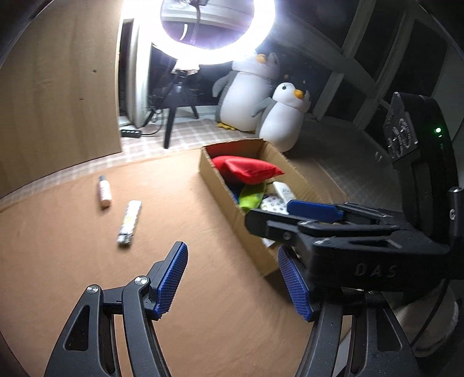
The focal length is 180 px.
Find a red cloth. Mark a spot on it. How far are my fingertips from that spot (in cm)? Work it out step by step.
Where the fingertips would meet: pixel (232, 244), depth ≈ 13.1 cm
Red cloth: pixel (235, 169), depth ≈ 28.1 cm
Forward = object depth - fingertip depth = 28.1 - 13.1 = 15.0 cm
Right of the fingertips ≈ 0.5 cm
Down from the fingertips ≈ -8.0 cm
Total distance = sqrt(forward^2 + right^2 + down^2) = sqrt(15.0^2 + 0.5^2 + (-8.0)^2) = 17.0 cm
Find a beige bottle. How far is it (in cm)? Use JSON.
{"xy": [103, 185], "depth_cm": 27.5}
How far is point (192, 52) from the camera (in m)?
0.284
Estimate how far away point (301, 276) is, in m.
0.080
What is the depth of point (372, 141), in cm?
112.8
